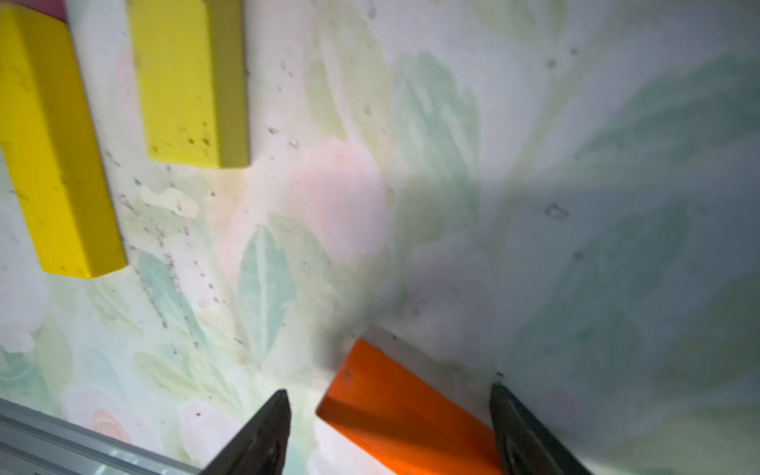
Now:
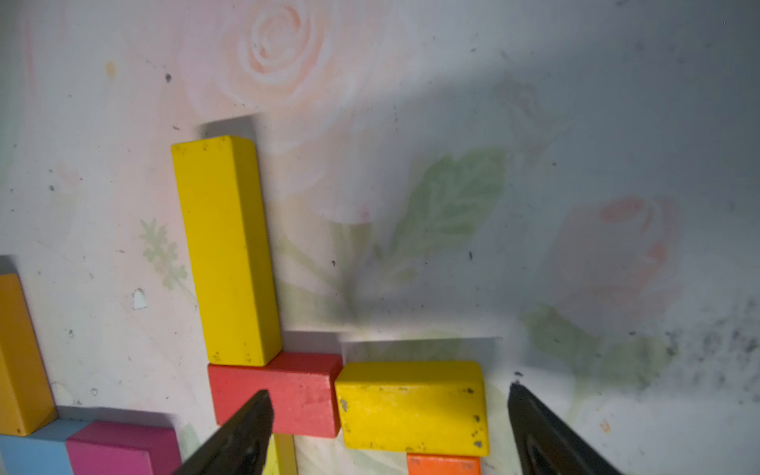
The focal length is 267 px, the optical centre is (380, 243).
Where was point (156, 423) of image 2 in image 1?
out of view
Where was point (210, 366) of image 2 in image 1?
out of view
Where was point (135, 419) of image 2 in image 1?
out of view
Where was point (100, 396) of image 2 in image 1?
out of view
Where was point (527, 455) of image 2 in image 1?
on the gripper
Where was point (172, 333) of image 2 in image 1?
out of view
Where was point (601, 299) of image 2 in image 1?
out of view
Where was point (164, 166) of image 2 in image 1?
out of view
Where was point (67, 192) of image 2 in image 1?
out of view
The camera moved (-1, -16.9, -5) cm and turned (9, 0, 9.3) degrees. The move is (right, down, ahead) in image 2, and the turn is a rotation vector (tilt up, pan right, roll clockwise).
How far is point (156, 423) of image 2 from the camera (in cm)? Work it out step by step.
Same point in image 1: out of view, so can't triangulate
Depth ≈ 15.6 cm
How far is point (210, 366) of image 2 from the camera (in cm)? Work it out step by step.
Same point in image 1: out of view, so can't triangulate
Depth ≈ 12.3 cm
